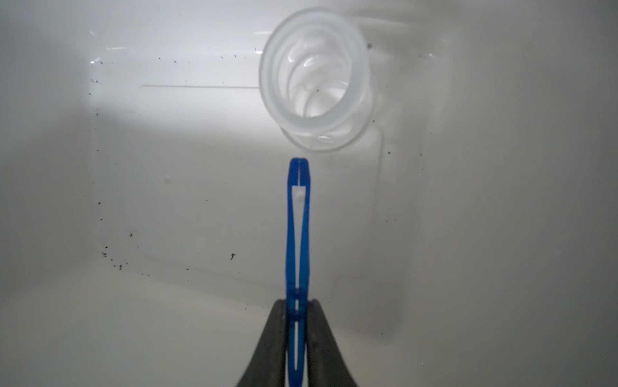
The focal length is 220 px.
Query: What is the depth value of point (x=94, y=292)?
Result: 21.8 cm
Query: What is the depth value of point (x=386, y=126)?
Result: 13.7 cm
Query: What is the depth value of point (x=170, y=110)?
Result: 16.6 cm
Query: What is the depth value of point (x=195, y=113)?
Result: 16.1 cm
